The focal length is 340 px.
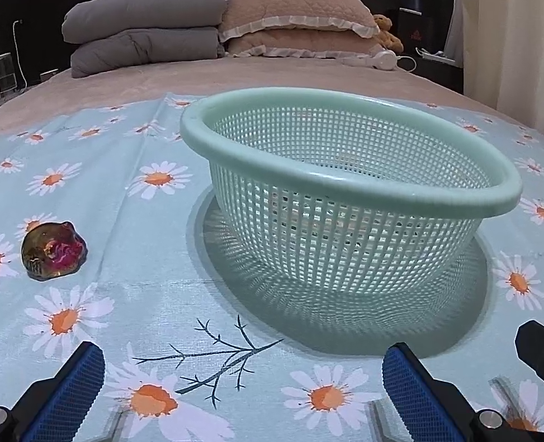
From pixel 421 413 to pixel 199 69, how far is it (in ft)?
3.287

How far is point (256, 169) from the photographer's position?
0.127 meters

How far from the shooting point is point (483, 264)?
8.37 inches

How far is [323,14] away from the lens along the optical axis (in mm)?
1191

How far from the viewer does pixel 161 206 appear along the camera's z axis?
0.243 m

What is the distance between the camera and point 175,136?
14.36 inches

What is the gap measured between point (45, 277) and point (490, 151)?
29.9 centimetres

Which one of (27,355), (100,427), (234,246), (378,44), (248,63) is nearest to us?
(100,427)

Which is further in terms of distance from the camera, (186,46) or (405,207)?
(186,46)

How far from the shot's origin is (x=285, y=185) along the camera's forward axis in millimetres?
124

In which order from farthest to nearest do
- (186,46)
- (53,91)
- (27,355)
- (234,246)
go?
(186,46) > (53,91) > (234,246) > (27,355)

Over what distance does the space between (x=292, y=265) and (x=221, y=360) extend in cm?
5.7

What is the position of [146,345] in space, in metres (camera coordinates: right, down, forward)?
(-0.060, 0.059, 0.150)

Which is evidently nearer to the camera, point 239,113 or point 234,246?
point 234,246

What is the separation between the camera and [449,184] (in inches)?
9.34

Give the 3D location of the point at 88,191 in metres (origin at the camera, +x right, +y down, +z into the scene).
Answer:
(-0.158, -0.028, 0.269)

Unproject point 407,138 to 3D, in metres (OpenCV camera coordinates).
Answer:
(0.114, -0.070, 0.268)

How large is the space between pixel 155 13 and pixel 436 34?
151.7 centimetres

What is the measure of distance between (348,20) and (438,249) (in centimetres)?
136.2

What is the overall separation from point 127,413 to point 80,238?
0.133 metres

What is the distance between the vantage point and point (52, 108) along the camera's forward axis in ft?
2.063

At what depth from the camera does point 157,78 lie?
0.801 m
